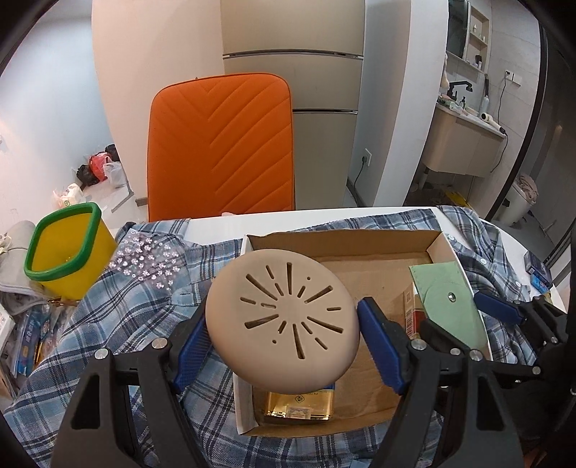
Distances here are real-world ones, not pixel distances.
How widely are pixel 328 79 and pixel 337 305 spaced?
84.4 centimetres

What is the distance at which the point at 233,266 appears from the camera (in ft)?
0.360

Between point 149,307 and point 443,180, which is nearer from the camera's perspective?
point 149,307

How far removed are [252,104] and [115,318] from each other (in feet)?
1.337

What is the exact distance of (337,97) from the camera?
71.6 cm

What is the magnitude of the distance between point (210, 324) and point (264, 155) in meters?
0.382

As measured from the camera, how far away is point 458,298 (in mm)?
150

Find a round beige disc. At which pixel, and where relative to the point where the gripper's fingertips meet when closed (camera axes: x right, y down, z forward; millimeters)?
(283, 322), offset (-2, 4, -31)

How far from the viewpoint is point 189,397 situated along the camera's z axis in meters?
0.144

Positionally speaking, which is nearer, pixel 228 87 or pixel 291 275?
pixel 291 275

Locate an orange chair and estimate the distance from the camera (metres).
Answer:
[221,144], 0.420 metres

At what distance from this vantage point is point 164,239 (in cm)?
25.6

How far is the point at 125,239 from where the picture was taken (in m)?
0.225

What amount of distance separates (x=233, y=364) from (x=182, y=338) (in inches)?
0.95

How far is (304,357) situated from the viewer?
8.6cm

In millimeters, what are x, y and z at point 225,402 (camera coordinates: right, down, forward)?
(-54, 143, 152)

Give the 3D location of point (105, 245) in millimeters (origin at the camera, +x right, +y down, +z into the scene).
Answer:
(-222, 6, 204)

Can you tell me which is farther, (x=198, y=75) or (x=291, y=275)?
(x=198, y=75)

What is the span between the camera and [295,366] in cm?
8.1

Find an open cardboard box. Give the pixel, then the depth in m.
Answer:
[360, 245], 0.240 m
